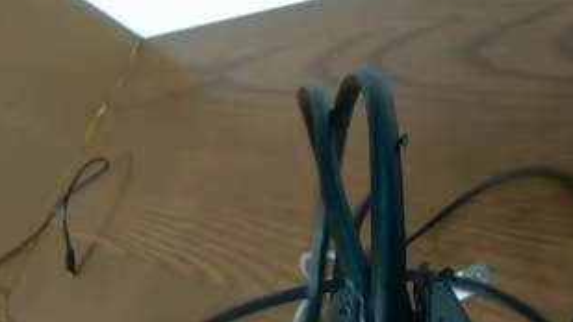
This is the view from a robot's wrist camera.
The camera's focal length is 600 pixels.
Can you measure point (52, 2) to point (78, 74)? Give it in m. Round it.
Roughly 0.12m.
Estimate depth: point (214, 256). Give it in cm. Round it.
65cm.
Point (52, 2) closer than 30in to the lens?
no
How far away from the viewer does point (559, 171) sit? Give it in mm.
Close to 397mm.
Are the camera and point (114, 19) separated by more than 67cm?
yes
